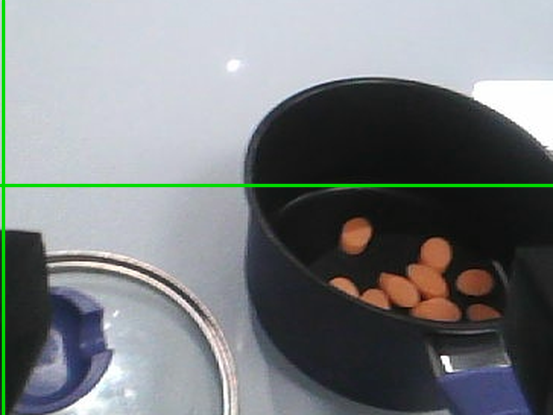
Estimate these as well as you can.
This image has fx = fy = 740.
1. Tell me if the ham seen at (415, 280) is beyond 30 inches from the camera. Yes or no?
no
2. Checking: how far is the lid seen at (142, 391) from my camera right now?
14.9 inches
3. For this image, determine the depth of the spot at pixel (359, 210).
18.2 inches
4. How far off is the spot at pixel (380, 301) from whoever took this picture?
16.2 inches
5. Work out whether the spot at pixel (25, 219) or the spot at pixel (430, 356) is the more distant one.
the spot at pixel (25, 219)
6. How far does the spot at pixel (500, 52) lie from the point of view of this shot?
24.4 inches
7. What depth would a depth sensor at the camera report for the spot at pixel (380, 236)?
17.8 inches
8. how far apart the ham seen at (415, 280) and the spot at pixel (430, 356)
4.2 inches
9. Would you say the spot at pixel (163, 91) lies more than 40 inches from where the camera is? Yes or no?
no
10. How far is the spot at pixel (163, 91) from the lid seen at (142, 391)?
9.2 inches
